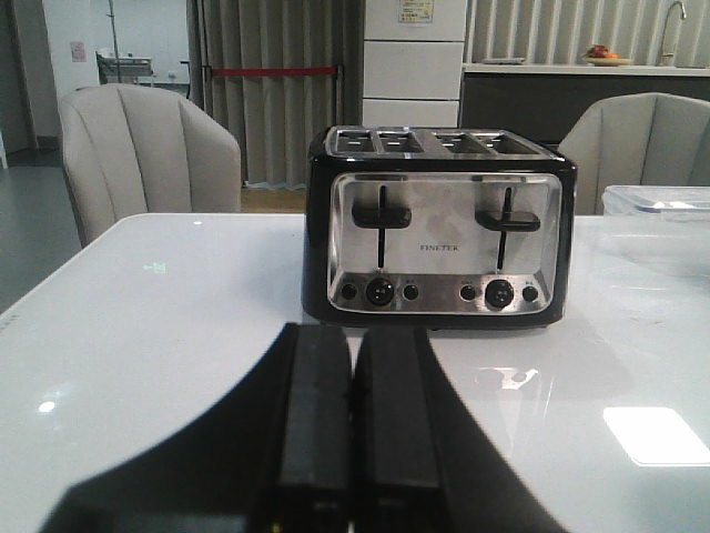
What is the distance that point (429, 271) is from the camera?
52.7cm

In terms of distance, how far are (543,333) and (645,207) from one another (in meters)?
0.294

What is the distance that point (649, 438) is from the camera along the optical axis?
15.86 inches

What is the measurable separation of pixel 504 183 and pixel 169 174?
133.6 cm

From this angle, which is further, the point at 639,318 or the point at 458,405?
the point at 639,318

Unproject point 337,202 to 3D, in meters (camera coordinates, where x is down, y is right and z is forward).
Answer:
(-0.036, -0.017, 0.506)

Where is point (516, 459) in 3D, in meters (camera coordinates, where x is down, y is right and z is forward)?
(0.150, 0.111, 0.379)

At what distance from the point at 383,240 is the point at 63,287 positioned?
1.275 feet

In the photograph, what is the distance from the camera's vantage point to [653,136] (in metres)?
1.654

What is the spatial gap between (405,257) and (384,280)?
0.100ft

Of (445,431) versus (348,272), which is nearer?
(445,431)

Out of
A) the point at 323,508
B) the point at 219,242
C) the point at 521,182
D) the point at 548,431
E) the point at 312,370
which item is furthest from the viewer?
the point at 219,242

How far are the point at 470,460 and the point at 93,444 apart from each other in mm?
386

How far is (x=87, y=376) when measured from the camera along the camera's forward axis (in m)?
0.465

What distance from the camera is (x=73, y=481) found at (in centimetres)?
35.3

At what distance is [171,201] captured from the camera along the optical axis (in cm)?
165.8

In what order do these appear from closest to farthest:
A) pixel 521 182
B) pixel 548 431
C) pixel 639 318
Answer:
1. pixel 548 431
2. pixel 521 182
3. pixel 639 318

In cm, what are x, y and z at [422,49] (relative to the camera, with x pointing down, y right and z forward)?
(-114.8, 39.5, 326.3)

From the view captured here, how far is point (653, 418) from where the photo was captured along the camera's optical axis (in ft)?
1.396

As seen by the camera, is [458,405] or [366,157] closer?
[458,405]

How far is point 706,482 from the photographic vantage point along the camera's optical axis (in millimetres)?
360

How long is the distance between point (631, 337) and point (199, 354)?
423mm

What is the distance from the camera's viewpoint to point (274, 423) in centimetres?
8.1
